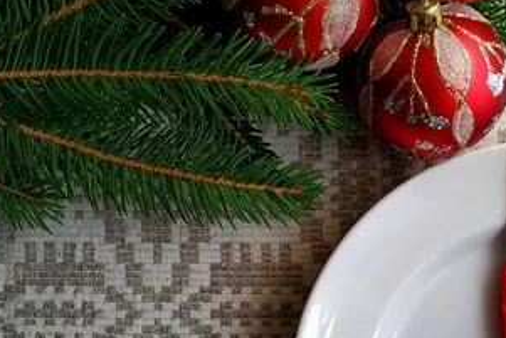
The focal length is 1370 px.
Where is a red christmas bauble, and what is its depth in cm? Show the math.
Position in the image: (434, 79)
Edge pixels: (390, 143), (479, 14)
Apparent size = sqrt((479 - 390)**2 + (143 - 14)**2) = 157 px
Physical size ~ 5.9 cm
Distance = focal length * physical size / apparent size = 1370 * 5.9 / 157 = 51.5 cm
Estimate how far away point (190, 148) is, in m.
0.53
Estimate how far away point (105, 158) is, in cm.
51.3
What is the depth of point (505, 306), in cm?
56.9
